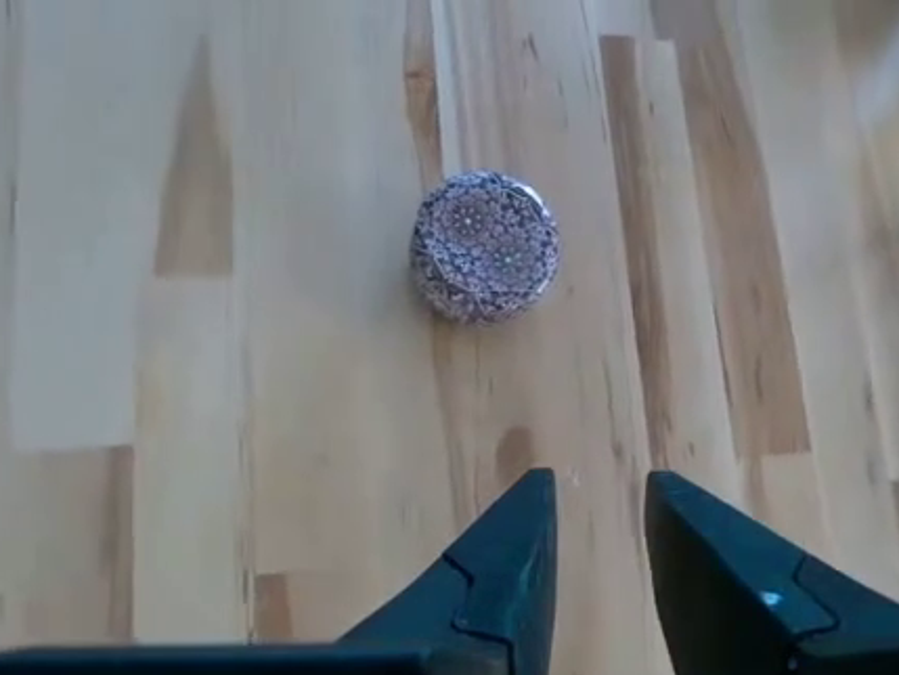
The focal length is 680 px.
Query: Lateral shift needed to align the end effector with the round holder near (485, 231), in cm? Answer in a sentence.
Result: In the left-right direction, the round holder near (485, 231) is displaced from the claw by 3.7cm to the left.
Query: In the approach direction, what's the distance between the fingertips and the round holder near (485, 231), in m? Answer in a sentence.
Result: Looking down the gripper's axis, the fingertips are behind the round holder near (485, 231) by 0.191m.
